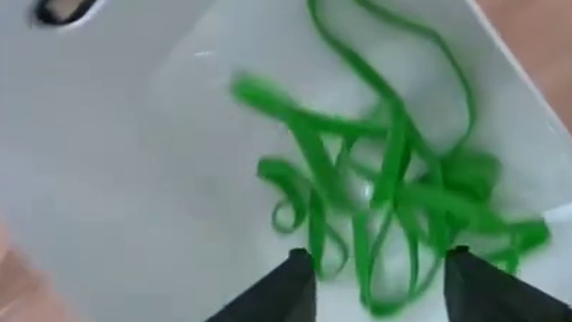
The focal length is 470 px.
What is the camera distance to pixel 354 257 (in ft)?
0.604

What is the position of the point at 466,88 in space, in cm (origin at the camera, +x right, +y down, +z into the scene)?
(6.1, -2.5, 15.5)

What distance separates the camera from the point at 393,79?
0.165m

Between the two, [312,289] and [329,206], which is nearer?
[312,289]

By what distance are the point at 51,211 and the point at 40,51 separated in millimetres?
48

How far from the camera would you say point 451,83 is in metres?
0.157

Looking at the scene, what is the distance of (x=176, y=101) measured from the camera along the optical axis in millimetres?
201

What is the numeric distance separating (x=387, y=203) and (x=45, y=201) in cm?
11.1

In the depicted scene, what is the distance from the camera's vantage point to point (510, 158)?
0.155 metres

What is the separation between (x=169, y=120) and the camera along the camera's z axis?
0.669 feet

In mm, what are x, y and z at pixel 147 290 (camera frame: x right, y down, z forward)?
(-47, 44, 165)

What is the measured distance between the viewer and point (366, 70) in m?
0.167

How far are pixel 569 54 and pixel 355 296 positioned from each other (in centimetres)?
11.9

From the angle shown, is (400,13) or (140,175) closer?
(400,13)

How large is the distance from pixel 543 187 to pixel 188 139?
13.9cm

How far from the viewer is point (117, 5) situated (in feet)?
0.498

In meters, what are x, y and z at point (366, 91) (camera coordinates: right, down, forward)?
(0.029, -0.025, 0.169)

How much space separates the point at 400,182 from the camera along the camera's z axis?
0.162 m

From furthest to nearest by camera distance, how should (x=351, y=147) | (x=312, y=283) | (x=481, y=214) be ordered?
(x=351, y=147)
(x=481, y=214)
(x=312, y=283)

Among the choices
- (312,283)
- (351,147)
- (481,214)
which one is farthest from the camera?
(351,147)

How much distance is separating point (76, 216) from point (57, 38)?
55 mm

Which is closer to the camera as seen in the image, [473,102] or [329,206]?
[473,102]
